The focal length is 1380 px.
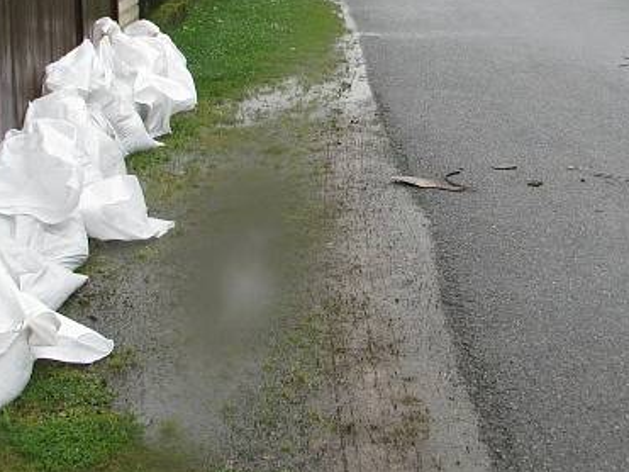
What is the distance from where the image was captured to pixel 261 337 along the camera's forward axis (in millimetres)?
5354

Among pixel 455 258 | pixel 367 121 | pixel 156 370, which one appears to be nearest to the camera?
pixel 156 370

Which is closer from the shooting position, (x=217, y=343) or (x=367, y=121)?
(x=217, y=343)

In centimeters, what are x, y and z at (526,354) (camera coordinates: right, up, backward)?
(79, -44, -514)

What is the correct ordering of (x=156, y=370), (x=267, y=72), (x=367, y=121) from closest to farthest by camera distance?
(x=156, y=370), (x=367, y=121), (x=267, y=72)

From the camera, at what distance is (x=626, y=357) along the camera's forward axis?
16.6 ft

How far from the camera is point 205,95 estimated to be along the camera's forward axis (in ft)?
34.2

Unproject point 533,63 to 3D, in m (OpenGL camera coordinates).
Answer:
(1.99, 1.57, -12.46)

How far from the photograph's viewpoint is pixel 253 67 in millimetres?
11879

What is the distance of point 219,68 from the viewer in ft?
38.2

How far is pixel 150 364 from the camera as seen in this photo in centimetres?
506

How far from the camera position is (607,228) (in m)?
6.80

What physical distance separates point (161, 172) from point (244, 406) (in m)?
3.48

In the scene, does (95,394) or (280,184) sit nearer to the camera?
(95,394)

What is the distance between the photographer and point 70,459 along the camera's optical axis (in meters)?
4.22

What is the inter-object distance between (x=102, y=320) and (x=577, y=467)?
2126mm

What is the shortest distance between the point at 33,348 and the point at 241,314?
102 cm

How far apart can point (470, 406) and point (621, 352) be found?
0.77m

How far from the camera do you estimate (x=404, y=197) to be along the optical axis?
7.52 m

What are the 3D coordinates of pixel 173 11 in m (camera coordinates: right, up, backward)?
(-1.41, 2.25, -13.75)

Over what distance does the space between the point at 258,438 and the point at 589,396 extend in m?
1.15

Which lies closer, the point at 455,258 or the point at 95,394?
the point at 95,394

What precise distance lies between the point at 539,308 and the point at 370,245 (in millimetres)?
1184
